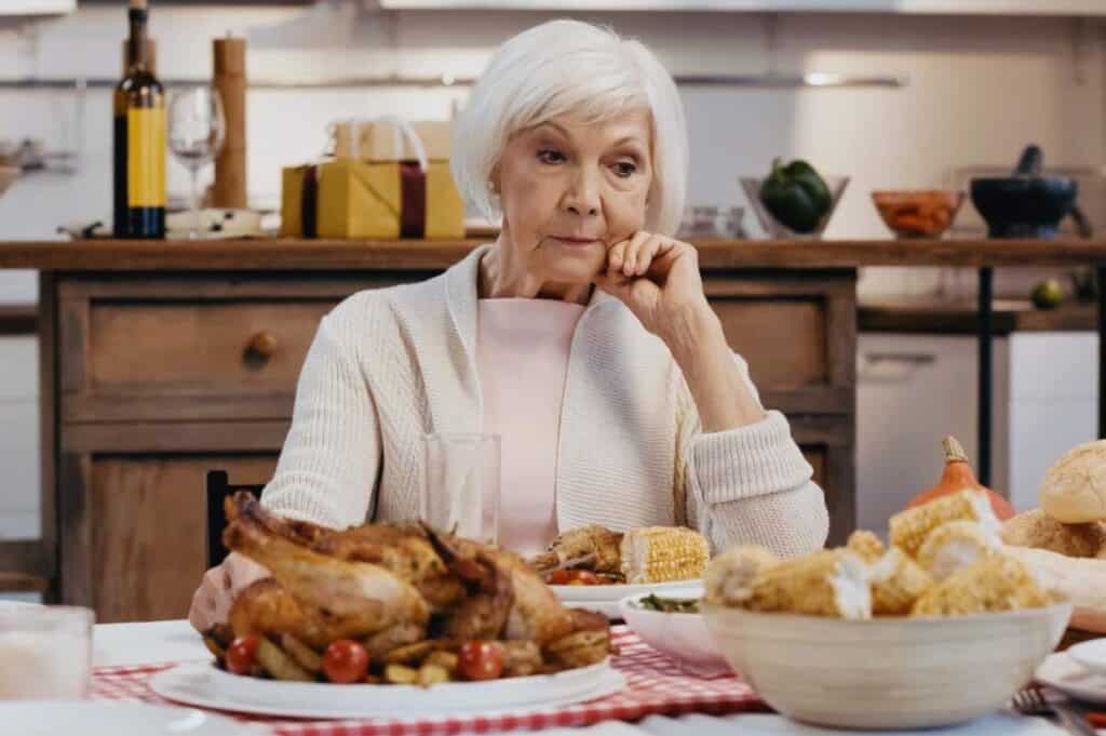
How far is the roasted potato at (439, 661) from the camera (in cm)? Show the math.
Endpoints: (424, 659), (457, 664)
Actual size ≈ 2.2 cm
Size in the image = √((457 − 424)² + (664 − 659)²) = 33 px
Focal length ≈ 3070 px
Depth = focal length × actual size / size in the image = 3070 × 2.2 / 33 = 204.7 cm
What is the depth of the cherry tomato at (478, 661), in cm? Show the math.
Endpoints: (457, 661), (503, 661)
Actual size ≈ 2.9 cm
Size in the image = 503 − 457 = 46 px
Depth = focal length × actual size / size in the image = 3070 × 2.9 / 46 = 193.5 cm
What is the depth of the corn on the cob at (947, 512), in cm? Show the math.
Endpoints: (888, 538), (993, 508)
Actual size ≈ 7.0 cm
Size in the image = √((993 − 888)² + (538 − 508)²) = 109 px
Depth = focal length × actual size / size in the image = 3070 × 7.0 / 109 = 197.2 cm
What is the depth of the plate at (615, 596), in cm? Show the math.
Endpoints: (559, 598), (702, 591)
Actual size ≈ 10.5 cm
Size in the image = √((702 − 559)² + (598 − 591)²) = 143 px
Depth = focal length × actual size / size in the image = 3070 × 10.5 / 143 = 225.4 cm
